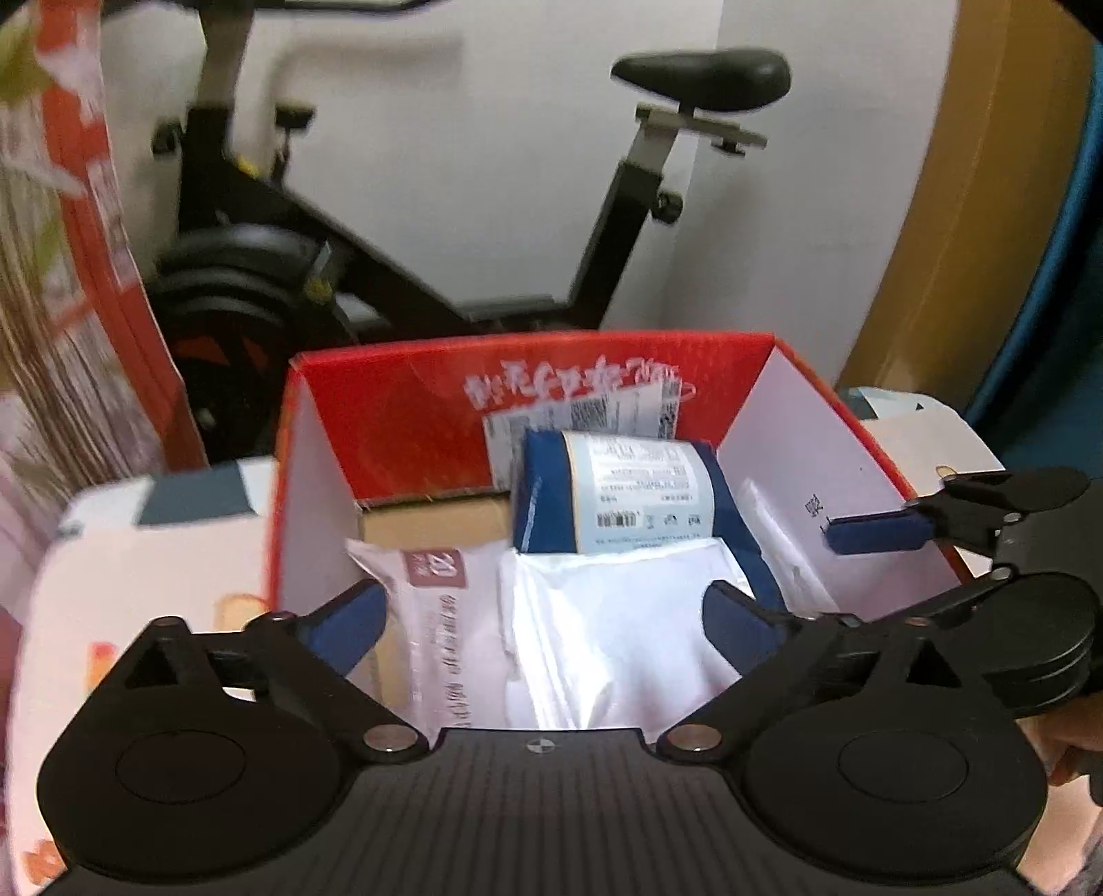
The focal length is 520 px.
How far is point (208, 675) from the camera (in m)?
0.066
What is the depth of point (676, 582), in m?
0.265
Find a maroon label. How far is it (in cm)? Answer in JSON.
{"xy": [438, 567], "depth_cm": 24.8}
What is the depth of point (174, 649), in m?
0.071
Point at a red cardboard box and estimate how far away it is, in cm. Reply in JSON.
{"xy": [404, 424], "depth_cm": 28.7}
